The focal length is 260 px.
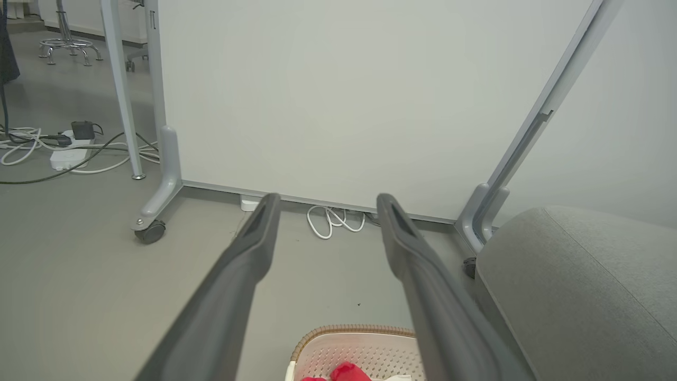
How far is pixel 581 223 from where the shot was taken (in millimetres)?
504

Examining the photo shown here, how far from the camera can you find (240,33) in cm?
57.1

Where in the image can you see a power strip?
(68, 155)

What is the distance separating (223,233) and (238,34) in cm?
51.3

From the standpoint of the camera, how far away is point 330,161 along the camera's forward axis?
29.86 inches

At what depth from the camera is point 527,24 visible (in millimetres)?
589

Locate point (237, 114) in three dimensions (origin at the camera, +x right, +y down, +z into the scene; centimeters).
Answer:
(-26.3, -17.5, 67.0)

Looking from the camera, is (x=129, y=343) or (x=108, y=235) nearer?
(x=129, y=343)

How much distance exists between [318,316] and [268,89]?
1.819ft

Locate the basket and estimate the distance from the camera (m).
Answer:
[349,348], 0.440 m

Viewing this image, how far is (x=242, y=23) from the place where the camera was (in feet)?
1.842

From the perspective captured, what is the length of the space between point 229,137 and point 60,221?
48.4cm

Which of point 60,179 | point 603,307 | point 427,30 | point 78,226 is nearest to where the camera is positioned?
point 603,307

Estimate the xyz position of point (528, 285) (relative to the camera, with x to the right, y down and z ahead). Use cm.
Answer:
(38.1, 20.8, 50.8)

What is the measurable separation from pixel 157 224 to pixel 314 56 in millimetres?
575

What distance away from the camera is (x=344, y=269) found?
72.0cm

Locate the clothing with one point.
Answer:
(349, 373)

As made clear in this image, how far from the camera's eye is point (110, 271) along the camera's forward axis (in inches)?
22.15

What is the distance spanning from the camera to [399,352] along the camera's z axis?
0.455 meters
